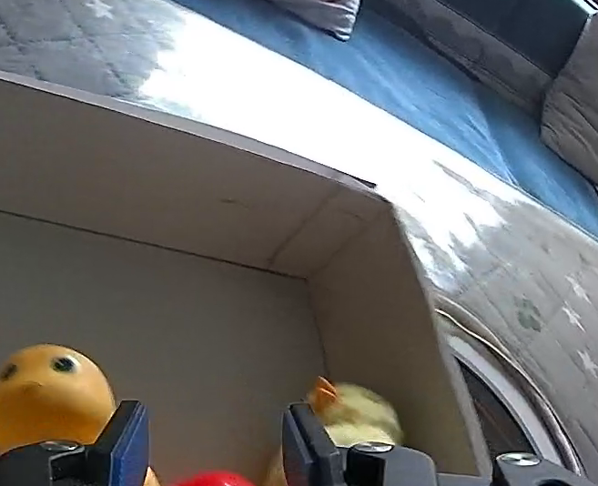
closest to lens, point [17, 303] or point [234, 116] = point [17, 303]
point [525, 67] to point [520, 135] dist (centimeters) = 26
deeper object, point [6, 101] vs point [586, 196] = point [586, 196]
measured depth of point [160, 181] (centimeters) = 27
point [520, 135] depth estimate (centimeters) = 179
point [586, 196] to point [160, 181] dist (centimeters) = 176
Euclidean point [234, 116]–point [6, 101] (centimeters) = 21
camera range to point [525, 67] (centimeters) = 190
